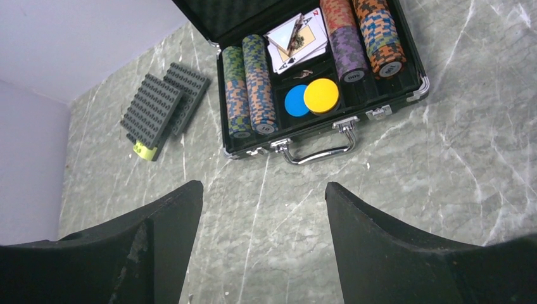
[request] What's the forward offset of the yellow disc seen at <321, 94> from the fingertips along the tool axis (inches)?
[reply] Approx. 9.0 in.
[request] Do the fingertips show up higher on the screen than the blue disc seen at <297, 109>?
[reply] No.
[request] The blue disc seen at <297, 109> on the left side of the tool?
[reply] No.
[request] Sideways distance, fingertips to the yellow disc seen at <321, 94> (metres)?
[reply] Right 0.072 m.
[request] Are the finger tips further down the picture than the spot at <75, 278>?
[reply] No.
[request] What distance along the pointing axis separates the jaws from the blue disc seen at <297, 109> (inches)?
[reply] Approx. 9.1 in.
